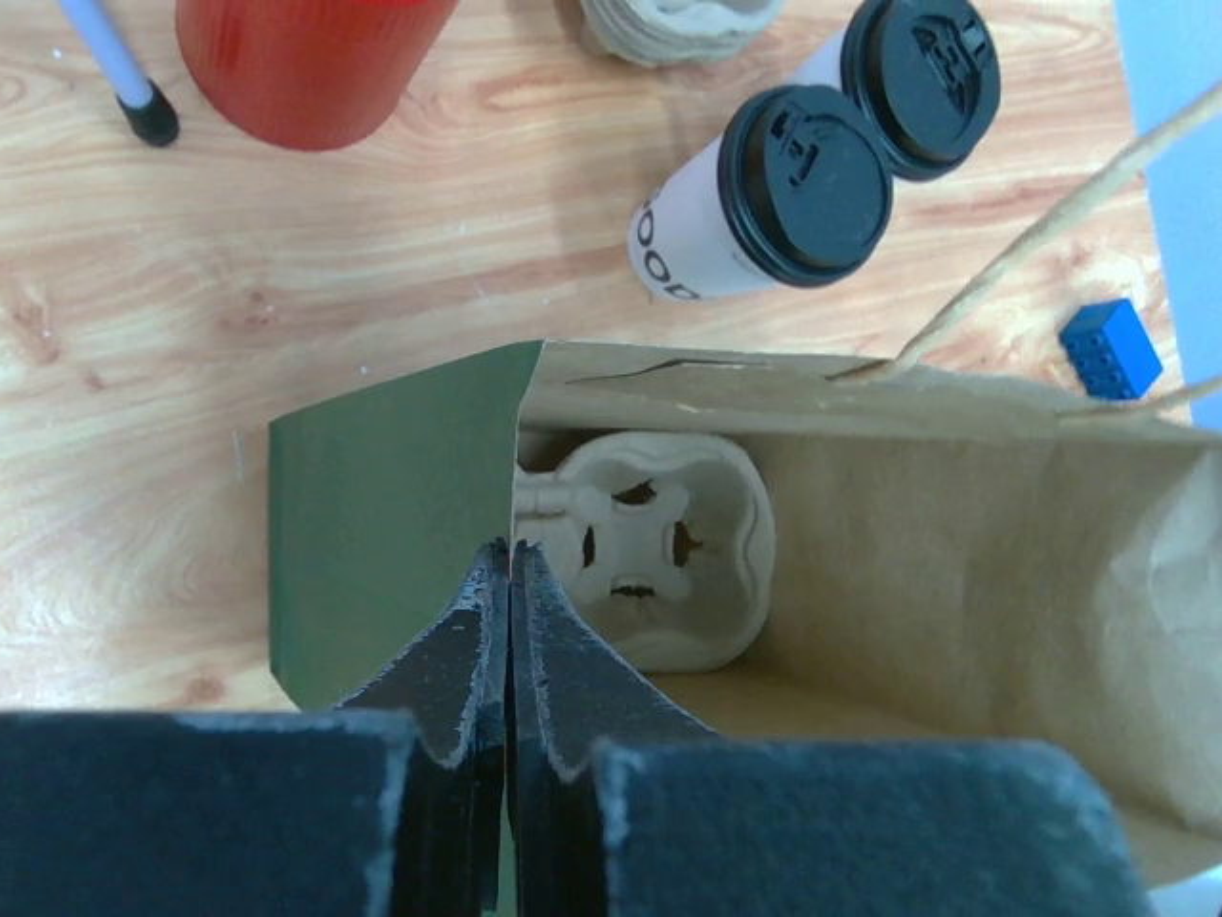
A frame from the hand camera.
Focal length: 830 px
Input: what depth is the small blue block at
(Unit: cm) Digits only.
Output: 57.8
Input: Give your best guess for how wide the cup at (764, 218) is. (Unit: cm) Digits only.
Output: 8.2
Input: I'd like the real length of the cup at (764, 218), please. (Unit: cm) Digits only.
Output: 11.5
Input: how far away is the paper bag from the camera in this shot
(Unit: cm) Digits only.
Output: 27.3
